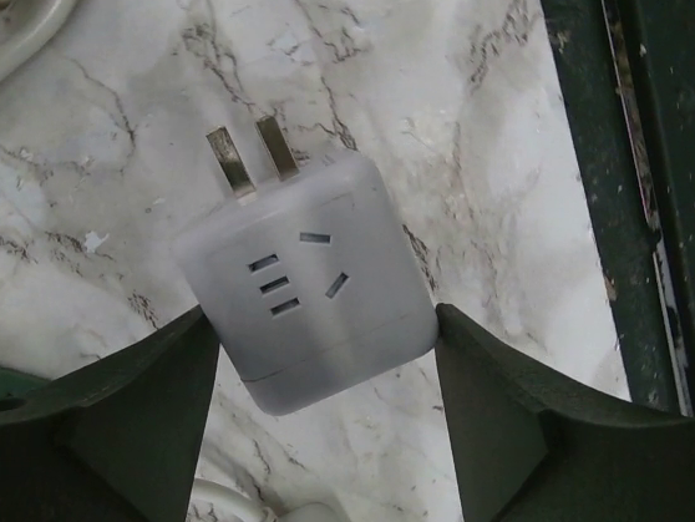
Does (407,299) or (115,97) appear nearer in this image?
(407,299)

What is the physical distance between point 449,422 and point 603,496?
0.250ft

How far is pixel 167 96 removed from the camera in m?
0.162

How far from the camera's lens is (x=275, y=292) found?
0.123 metres

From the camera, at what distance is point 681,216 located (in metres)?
0.194

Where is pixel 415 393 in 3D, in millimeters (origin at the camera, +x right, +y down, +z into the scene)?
(28, 54, 201)

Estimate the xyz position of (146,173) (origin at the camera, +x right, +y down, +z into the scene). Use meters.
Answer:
(-0.070, -0.030, 0.168)

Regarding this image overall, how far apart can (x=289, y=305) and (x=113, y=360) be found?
0.140ft

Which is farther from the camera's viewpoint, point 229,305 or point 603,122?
point 603,122

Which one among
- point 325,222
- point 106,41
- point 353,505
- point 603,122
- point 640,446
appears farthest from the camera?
point 353,505

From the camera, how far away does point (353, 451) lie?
205 millimetres

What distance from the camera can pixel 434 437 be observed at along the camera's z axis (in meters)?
0.207

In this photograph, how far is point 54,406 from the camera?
74 millimetres

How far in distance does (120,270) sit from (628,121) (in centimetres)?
19.9

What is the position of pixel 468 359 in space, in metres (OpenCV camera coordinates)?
(0.027, 0.022, 0.109)

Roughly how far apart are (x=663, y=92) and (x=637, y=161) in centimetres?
2.6

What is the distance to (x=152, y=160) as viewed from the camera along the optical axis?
16.7 centimetres

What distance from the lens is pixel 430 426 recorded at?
20.6 cm

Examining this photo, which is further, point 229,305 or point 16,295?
point 16,295

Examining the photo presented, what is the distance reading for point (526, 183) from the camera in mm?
182

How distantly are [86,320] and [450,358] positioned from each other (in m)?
0.134

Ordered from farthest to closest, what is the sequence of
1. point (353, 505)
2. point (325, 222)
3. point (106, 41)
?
point (353, 505) → point (106, 41) → point (325, 222)

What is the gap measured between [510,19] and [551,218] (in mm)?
74
